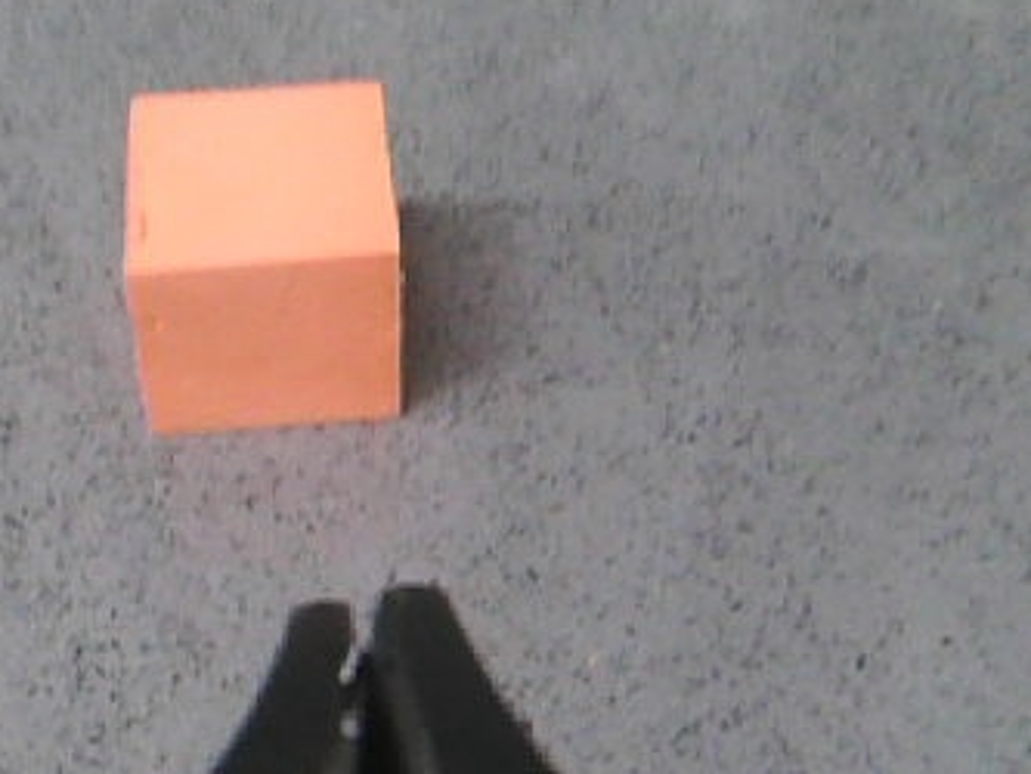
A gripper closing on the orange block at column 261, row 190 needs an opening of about 6 centimeters.
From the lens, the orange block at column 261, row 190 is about 34 centimeters away.
